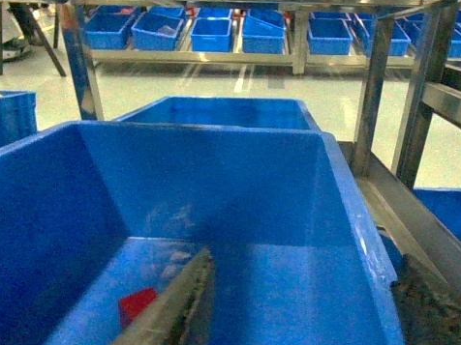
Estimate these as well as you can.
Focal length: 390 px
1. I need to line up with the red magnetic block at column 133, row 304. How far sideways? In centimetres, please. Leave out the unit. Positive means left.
+14.6
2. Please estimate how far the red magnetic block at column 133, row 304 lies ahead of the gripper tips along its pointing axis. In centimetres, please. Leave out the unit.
18.9
